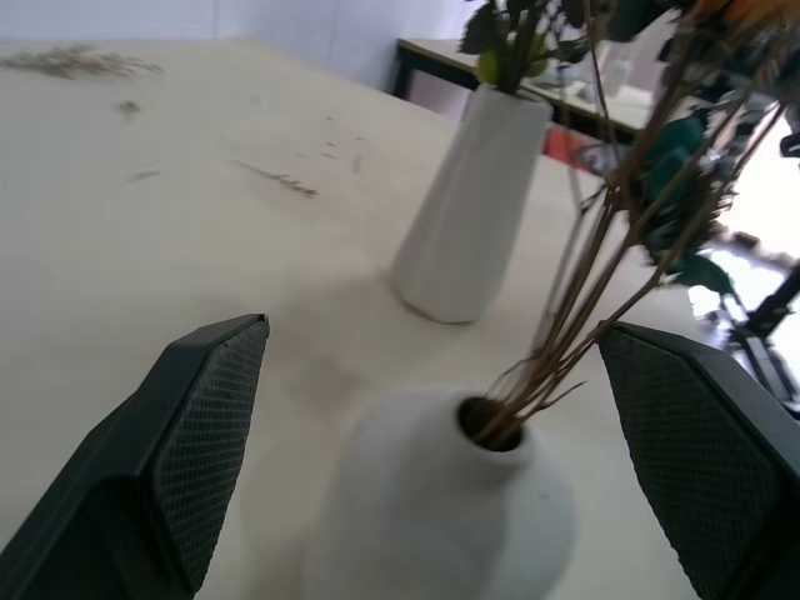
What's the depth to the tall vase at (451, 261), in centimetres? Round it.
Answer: ~30 cm.
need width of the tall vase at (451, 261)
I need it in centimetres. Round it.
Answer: ~6 cm.
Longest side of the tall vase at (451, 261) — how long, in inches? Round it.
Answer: ~5 in.
